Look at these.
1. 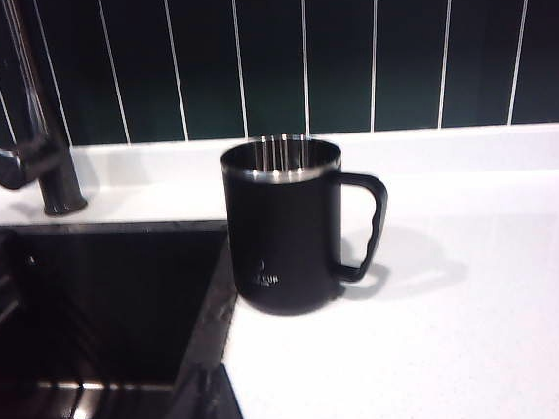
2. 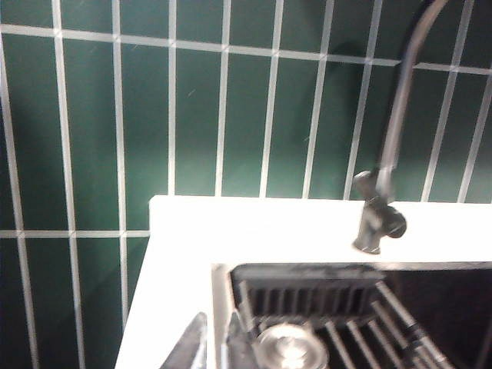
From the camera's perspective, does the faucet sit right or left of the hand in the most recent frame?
right
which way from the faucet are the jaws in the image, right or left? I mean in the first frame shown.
right
